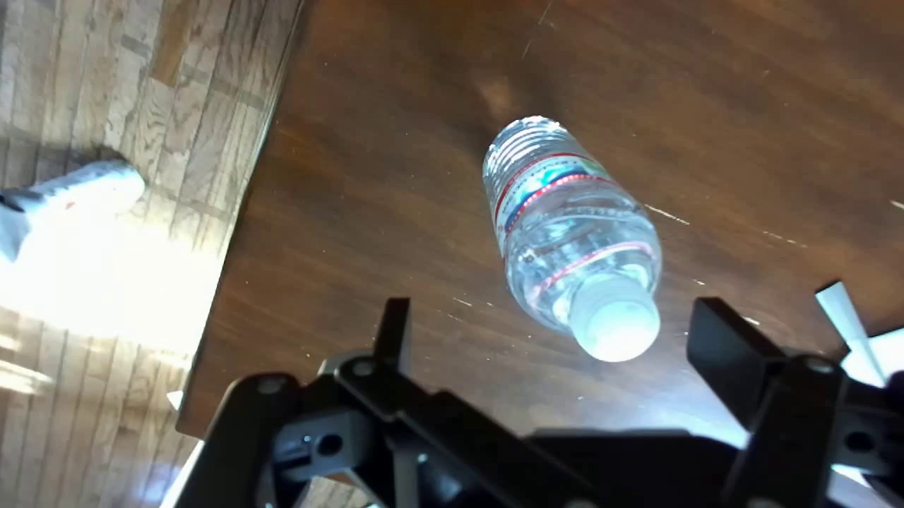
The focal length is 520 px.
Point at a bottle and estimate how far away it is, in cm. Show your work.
Position in the image: (575, 231)
Endpoints: (515, 297), (624, 191)
Apparent size = √((624 - 515)² + (297 - 191)²) = 152 px
True size ≈ 6.1 cm
Distance from the camera = focal length · true size / apparent size = 520 · 6.1 / 152 = 20.9 cm
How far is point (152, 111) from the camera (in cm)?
114.0
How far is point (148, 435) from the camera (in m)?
1.548
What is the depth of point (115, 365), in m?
1.431
